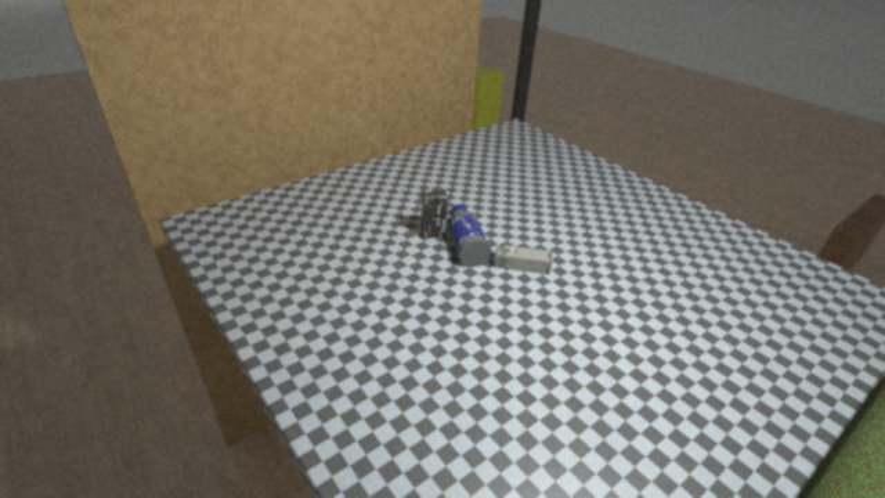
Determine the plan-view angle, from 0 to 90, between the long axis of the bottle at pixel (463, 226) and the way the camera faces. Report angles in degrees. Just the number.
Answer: 13
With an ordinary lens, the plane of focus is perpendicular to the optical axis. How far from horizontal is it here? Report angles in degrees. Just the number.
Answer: 54
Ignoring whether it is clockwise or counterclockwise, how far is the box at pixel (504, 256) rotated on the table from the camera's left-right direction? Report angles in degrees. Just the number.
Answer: 9
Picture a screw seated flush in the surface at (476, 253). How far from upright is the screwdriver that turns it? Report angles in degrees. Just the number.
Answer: 90
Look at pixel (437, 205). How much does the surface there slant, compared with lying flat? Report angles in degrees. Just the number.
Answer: 90
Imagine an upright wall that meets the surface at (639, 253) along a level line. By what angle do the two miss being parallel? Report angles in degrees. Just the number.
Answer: 90
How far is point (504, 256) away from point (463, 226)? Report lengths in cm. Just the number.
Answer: 8
